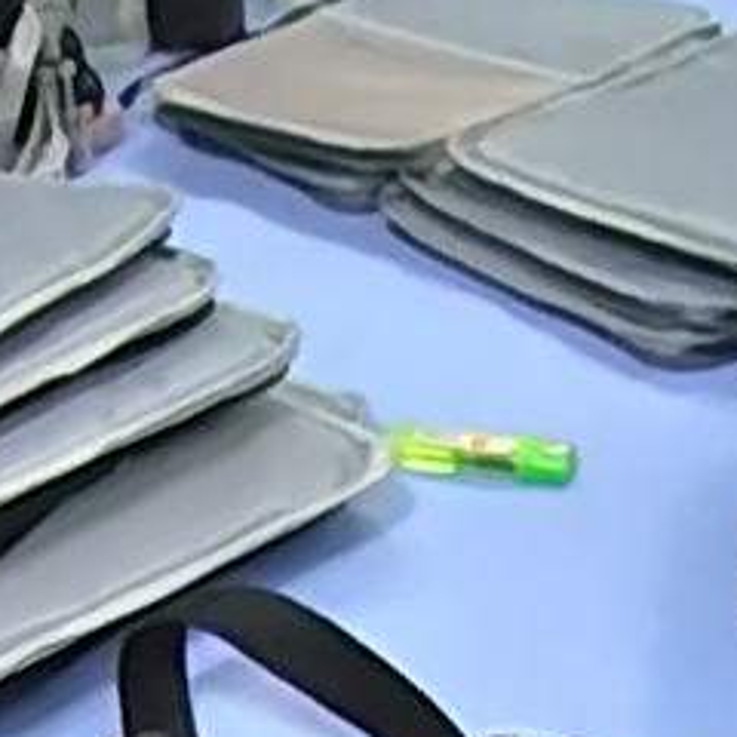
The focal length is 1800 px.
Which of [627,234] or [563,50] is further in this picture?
[563,50]

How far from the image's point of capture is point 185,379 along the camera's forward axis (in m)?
0.668

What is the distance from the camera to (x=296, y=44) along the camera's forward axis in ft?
3.403

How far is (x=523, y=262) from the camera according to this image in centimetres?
86.9

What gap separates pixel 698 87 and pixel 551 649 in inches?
17.96

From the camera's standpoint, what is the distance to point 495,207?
0.888 metres

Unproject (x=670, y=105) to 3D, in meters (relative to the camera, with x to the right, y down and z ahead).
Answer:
(0.159, -0.139, 0.963)

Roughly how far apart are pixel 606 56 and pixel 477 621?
1.570 ft

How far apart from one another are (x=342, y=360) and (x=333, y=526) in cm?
16.4

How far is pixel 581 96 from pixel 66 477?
0.450 meters

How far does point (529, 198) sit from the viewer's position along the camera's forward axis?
0.878m

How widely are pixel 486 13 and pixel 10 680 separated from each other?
24.47 inches

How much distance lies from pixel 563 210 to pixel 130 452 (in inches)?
11.71

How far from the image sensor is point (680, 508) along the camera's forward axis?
2.315 feet

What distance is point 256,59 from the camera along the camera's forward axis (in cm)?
102.3

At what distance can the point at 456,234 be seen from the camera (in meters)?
0.915

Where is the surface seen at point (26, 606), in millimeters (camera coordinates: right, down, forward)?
(-113, 79, 589)

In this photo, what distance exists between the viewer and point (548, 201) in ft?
2.868

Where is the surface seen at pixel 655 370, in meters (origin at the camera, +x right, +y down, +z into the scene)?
(0.126, 0.001, 0.800)
